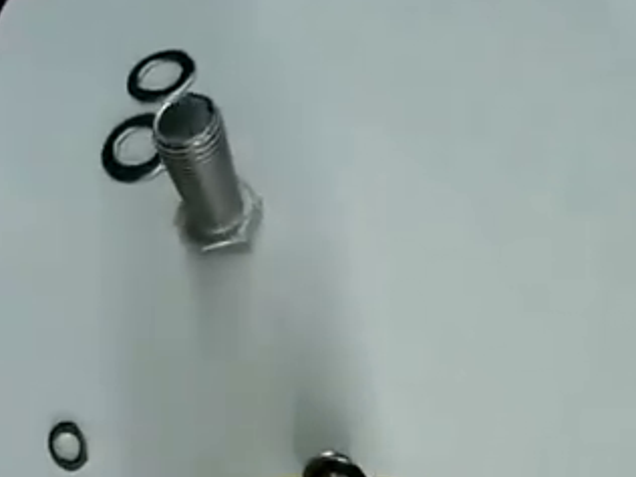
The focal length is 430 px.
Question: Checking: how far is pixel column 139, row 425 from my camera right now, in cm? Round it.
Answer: About 14 cm from the camera.

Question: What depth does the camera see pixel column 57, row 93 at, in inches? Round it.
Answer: About 8 in.

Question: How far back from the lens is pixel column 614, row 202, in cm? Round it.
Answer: That's 19 cm.

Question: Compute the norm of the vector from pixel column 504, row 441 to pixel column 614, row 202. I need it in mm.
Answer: approx 139 mm

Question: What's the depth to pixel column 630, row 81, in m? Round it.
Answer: It's roughly 0.23 m from the lens.

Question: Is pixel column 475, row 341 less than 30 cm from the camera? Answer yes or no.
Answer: Yes

